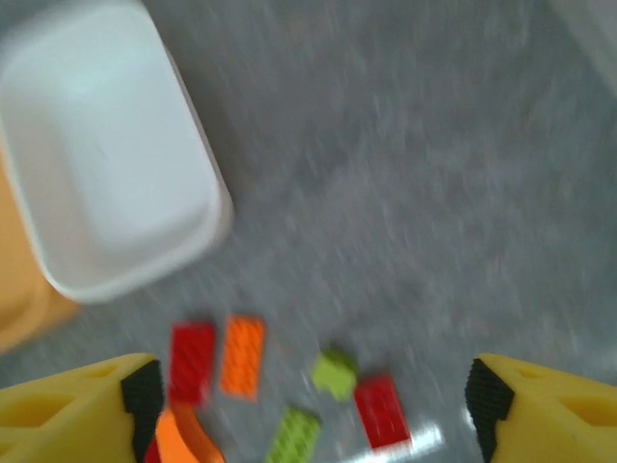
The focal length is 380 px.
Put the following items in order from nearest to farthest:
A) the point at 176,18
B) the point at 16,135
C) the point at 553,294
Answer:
the point at 553,294 → the point at 16,135 → the point at 176,18

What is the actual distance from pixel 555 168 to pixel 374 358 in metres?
0.22

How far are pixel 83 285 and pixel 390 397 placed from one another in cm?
26.5

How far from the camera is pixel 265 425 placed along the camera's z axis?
1.068 feet

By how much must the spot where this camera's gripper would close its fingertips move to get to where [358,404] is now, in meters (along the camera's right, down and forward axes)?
(0.036, 0.103, 0.202)

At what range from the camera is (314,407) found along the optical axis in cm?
32.0

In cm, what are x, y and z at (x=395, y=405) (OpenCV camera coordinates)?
(6.4, 13.7, 29.0)

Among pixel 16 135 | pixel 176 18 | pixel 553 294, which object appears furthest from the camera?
pixel 176 18

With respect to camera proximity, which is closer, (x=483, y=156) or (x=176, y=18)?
(x=483, y=156)

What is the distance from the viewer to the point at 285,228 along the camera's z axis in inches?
13.43

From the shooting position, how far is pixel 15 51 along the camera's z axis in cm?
33.2

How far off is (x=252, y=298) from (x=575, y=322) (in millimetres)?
264

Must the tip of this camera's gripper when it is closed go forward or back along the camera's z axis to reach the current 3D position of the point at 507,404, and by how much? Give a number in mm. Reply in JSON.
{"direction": "back", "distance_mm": 18}

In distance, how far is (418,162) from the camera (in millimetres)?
326

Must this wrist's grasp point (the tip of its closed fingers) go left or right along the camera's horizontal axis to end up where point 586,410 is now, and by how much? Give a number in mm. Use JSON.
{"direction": "right", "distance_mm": 51}

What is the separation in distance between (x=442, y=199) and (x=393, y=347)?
0.13m

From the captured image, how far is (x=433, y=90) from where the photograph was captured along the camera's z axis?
33.1 centimetres

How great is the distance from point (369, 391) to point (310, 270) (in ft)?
0.36

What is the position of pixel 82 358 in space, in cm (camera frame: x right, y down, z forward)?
(-22.4, 12.7, 36.3)

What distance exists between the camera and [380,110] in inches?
13.27

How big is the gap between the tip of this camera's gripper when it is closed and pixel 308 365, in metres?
0.25

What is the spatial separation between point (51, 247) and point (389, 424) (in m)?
0.31

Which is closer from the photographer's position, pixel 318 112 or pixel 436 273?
pixel 436 273

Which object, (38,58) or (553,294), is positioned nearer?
(553,294)

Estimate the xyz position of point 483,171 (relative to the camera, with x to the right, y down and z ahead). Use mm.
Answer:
(144, -48, 316)

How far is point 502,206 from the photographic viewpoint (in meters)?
0.31

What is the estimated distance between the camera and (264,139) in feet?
1.16
